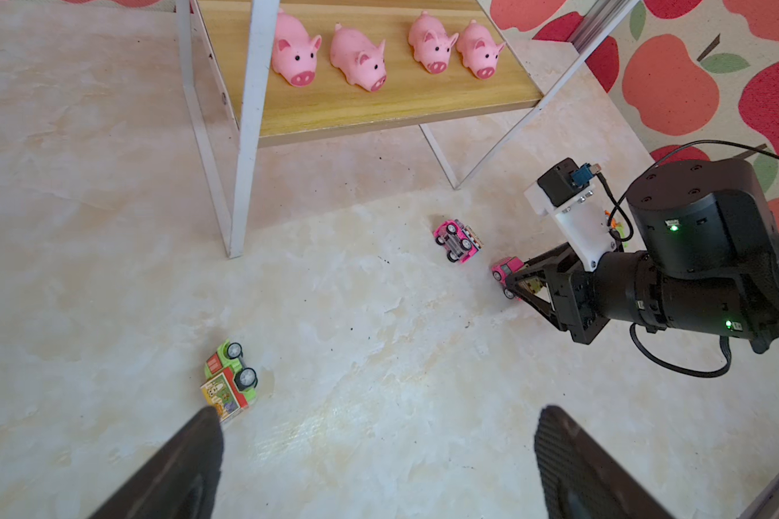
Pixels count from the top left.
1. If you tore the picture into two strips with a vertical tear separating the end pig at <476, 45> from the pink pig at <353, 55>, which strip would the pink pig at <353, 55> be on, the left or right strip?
left
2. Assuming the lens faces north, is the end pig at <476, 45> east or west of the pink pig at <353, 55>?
east
